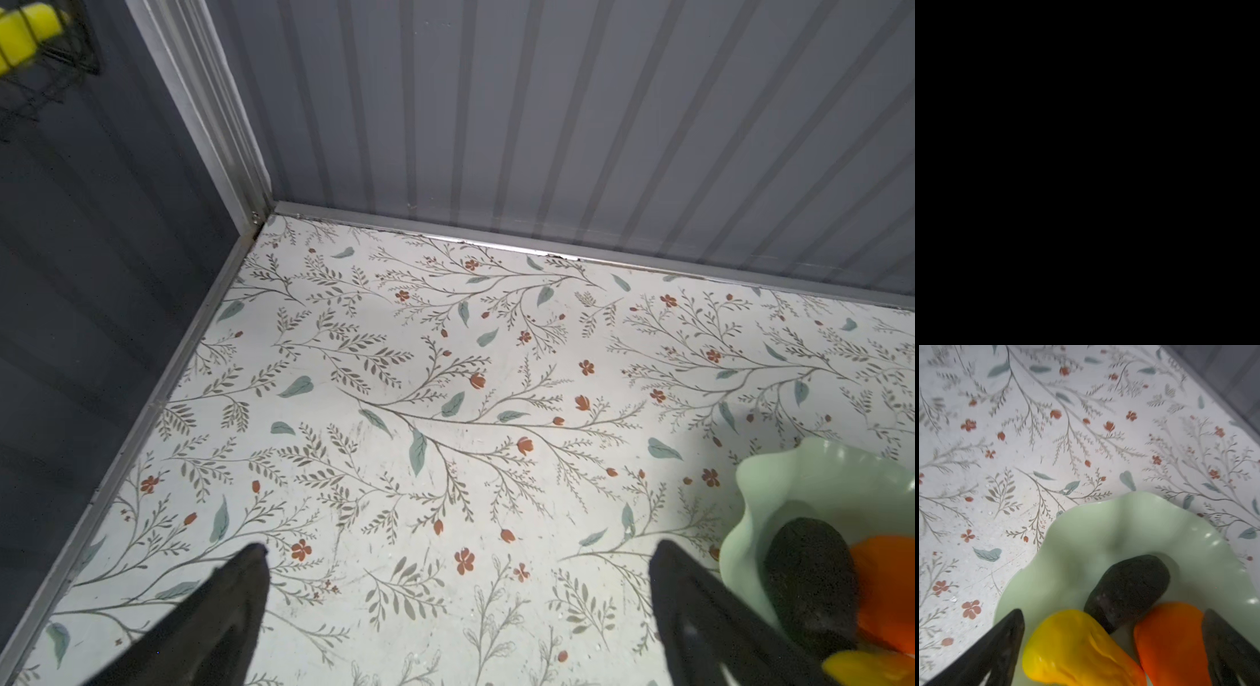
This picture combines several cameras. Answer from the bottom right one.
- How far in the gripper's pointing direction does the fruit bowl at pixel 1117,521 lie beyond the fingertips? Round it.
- 0.10 m forward.
